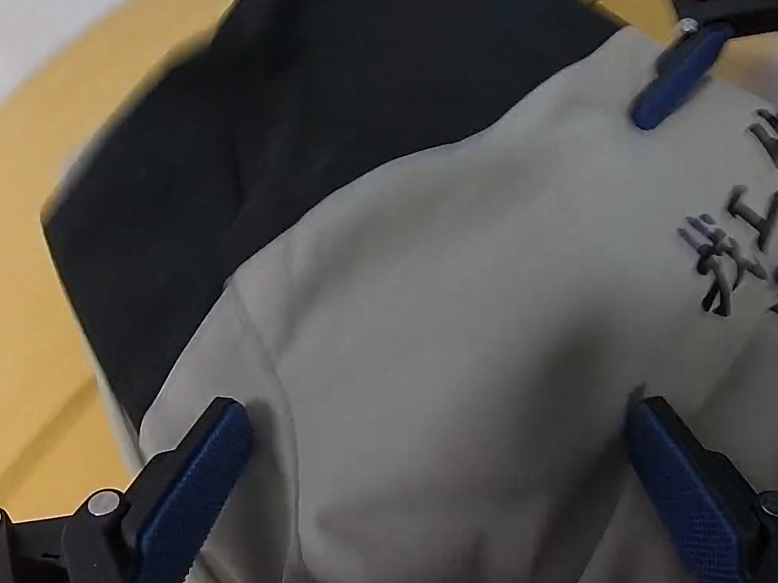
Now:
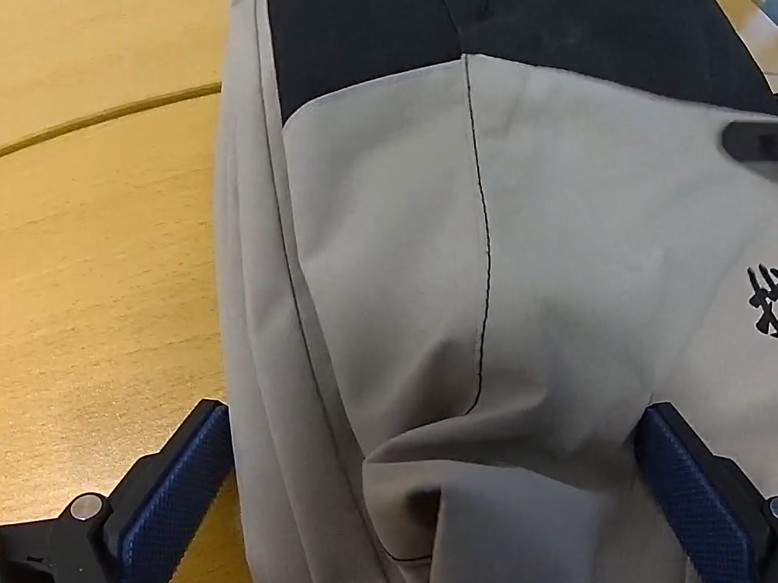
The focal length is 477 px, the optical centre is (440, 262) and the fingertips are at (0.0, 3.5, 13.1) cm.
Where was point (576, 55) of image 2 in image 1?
[329, 173]
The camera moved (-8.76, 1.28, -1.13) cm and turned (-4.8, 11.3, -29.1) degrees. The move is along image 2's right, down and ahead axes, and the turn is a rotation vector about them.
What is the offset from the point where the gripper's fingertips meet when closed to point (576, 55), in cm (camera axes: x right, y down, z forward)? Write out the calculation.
Match in image 1: (329, 173)
Lens distortion: significant, but it mostly cancels in the depth
With the camera's turn undone = (329, 173) rotated by (4.8, -11.3, 29.1) degrees = (298, 55)
Parallax in x = 298 - 576 = -278 px
Pixels from centre = 298 - 440 = -142 px
Depth = (focal length · move right - pixels from centre · move ahead) / parallax = (477 · (-8.76) - (-142) · (-1.13)) / (-278) = (-4178.52 - 160.46) / (-278) = -4338.98 / (-278) = 15.6 cm
Right of the camera ≈ 4.9 cm
Down from the camera ≈ -7.5 cm
From the fingertips = (right, down, depth) - fingertips = (4.9, -7.5, 15.6) - (0.0, 3.5, 13.1) = (4.9, -11.0, 2.5) cm
Would the fingertips close on that exact spot? no
